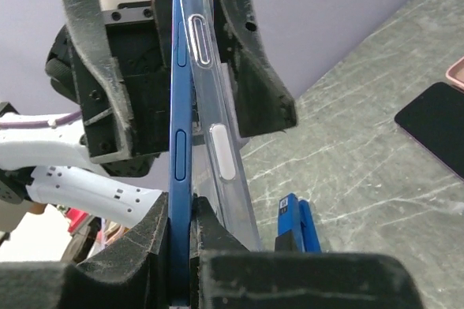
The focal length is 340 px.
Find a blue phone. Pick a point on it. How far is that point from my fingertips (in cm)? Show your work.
Where the fingertips would meet: at (186, 202), depth ≈ 14.9 cm
Blue phone: at (182, 93), depth ≈ 12.0 cm
Forward = object depth − fingertip depth = 12.0 − 14.9 = -2.9 cm
Right of the fingertips ≈ 0.0 cm
Down from the fingertips ≈ -4.2 cm
Total distance = √(forward² + right² + down²) = √((-2.9)² + 0.0² + (-4.2)²) = 5.1 cm
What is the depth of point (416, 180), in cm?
38.3
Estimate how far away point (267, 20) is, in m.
0.630
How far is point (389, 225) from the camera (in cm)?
37.8
